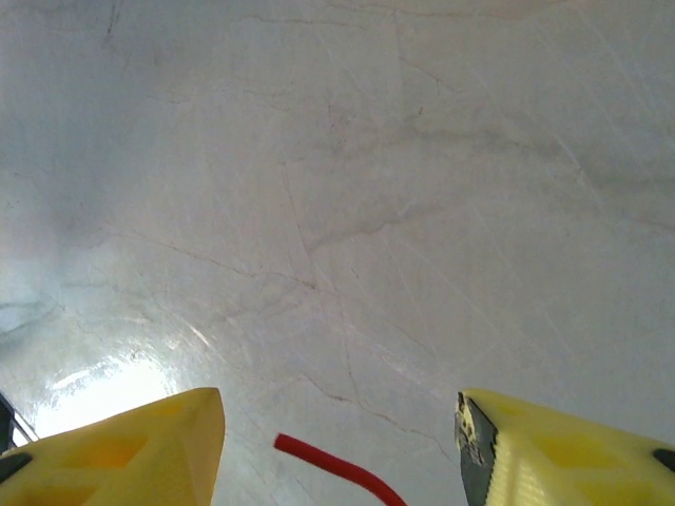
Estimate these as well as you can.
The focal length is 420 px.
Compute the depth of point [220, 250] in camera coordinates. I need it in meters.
0.220 meters
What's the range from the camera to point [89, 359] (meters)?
0.310 meters
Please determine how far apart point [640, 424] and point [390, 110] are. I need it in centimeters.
13.8 centimeters
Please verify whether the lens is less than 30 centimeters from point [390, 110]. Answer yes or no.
yes
